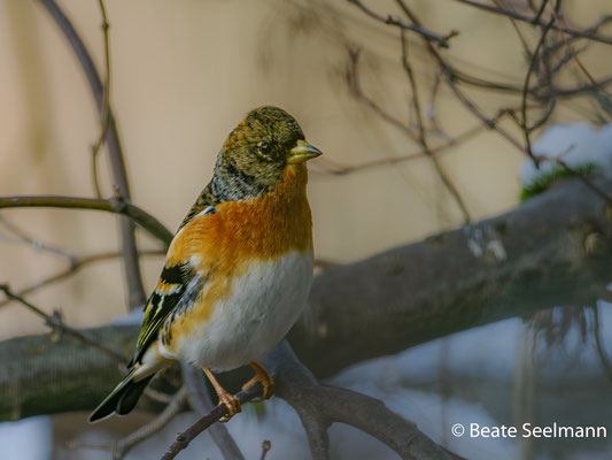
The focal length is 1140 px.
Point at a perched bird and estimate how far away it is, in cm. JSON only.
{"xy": [232, 265], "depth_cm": 42.9}
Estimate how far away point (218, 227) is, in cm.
43.3
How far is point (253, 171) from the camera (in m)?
0.419
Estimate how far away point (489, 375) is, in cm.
55.8
